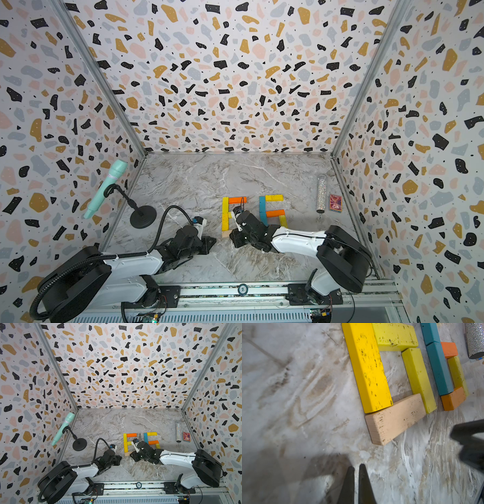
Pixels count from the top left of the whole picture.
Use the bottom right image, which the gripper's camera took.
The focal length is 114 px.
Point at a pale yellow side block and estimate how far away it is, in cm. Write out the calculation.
Location: (418, 379)
Opposite edges: (409, 348), (428, 413)
Span in the image = √((428 − 409)² + (413 − 348)²) = 68 px
True span ≈ 8.8 cm
Distance from the camera = focal length × true span / span in the image = 114 × 8.8 / 68 = 14.8 cm
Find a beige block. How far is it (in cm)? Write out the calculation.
Location: (394, 419)
Opposite edges: (390, 406), (402, 432)
Span in the image = √((402 − 390)² + (432 − 406)²) = 29 px
True span ≈ 2.9 cm
Distance from the camera = focal length × true span / span in the image = 114 × 2.9 / 29 = 11.4 cm
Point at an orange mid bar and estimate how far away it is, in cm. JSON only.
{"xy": [449, 349], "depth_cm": 24.0}
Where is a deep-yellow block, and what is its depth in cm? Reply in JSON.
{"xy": [367, 363], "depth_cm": 10.8}
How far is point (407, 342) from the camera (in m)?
0.153
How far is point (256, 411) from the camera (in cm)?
7.2
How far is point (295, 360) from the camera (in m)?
0.088
